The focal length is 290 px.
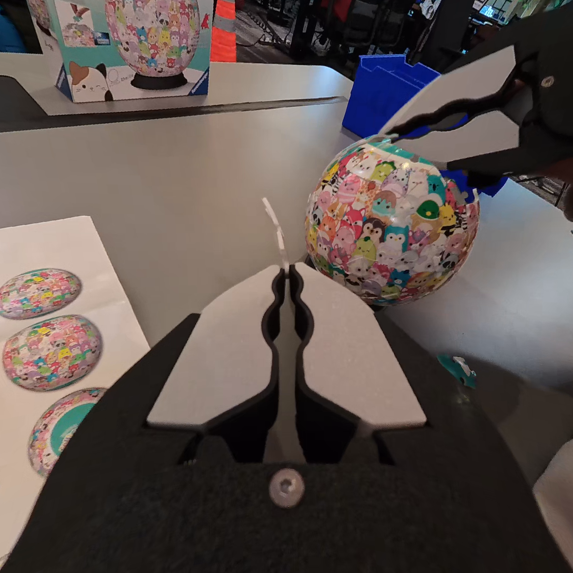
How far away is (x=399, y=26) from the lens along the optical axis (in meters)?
3.053

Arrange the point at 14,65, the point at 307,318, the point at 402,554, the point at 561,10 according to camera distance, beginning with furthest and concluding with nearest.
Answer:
the point at 14,65 > the point at 561,10 > the point at 307,318 > the point at 402,554

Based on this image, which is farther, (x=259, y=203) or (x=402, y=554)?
(x=259, y=203)

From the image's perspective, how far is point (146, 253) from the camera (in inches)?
9.32

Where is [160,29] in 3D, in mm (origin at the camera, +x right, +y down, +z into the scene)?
(-153, -311, 352)

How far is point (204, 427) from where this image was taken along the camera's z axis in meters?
0.062

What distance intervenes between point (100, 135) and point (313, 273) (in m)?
0.332

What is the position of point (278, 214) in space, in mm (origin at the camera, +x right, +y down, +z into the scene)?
(-10, -78, 316)

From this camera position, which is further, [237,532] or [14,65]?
[14,65]

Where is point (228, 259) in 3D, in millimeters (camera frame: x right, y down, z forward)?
(-52, -24, 257)

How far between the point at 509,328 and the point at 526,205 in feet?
1.239

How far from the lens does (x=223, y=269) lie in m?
0.248

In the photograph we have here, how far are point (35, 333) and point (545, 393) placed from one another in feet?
1.315

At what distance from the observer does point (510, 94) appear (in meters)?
0.195

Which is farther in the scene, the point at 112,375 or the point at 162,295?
the point at 162,295

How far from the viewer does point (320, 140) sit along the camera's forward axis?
1.522 ft

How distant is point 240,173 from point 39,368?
0.880ft

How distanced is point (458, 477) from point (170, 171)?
0.340 meters

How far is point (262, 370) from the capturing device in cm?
7.5

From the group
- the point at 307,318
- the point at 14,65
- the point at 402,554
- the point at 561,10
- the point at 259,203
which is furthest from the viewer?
the point at 14,65

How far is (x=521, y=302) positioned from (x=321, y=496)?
1.310ft

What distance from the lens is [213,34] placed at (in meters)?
1.589

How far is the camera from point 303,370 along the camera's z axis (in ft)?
0.246
